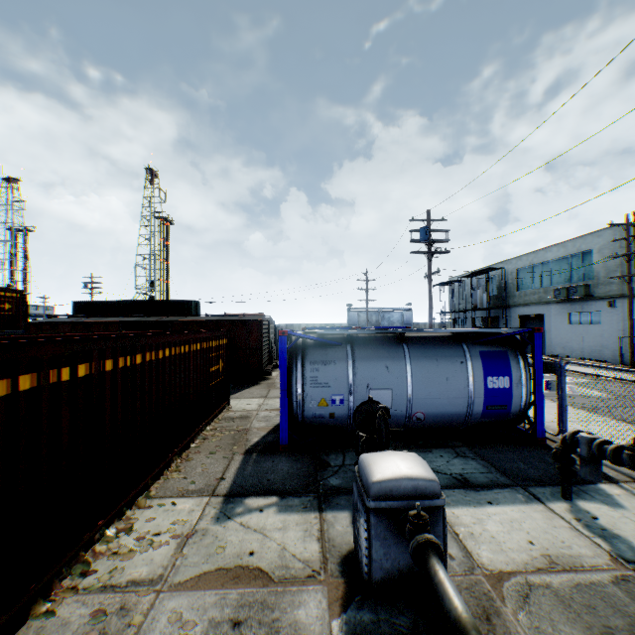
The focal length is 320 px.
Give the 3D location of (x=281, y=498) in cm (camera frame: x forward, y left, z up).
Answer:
(578, 66, -330)

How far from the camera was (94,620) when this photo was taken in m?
3.41

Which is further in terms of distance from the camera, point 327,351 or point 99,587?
point 327,351

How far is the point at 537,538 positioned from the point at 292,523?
3634mm

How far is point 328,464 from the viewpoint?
7.15 m

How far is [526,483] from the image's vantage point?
6207mm

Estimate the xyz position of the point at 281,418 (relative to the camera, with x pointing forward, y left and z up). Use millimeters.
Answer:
(8039, 917, -2550)

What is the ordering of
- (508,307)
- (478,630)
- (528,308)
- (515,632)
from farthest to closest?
(508,307) → (528,308) → (515,632) → (478,630)

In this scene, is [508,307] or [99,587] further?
[508,307]

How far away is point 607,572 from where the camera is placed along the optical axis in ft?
13.1

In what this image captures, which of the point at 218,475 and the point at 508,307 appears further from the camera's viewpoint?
the point at 508,307

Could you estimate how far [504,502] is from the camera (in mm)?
5566

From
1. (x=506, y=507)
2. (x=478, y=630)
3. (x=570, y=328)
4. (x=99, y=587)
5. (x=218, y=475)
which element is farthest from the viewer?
(x=570, y=328)

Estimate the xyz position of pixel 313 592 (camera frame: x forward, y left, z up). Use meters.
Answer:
(3.74, 0.05, -3.24)

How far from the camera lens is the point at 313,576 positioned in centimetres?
397

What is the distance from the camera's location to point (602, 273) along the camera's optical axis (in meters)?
23.5

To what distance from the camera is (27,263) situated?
70438 millimetres

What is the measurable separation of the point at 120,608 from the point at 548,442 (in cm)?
956

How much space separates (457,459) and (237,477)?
4954 millimetres

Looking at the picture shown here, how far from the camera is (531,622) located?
333 cm

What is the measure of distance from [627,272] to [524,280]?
1205 centimetres

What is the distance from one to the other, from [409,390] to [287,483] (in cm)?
380

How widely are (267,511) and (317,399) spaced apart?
3106 millimetres
